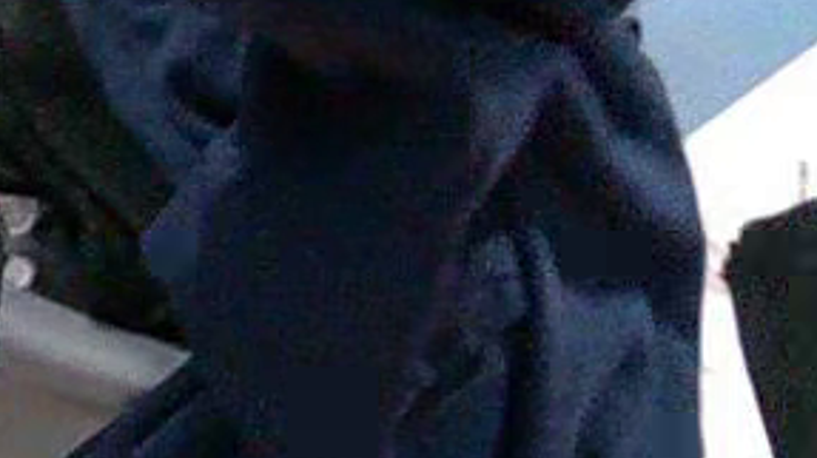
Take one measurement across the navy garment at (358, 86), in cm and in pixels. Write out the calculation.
Physical span ≈ 12.9 cm
Opposite edges: (83, 32), (678, 149)
Span in pixels = √((678 − 83)² + (149 − 32)²) = 606 px
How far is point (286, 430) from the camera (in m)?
0.201
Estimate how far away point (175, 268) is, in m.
0.207
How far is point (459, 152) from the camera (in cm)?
16.4
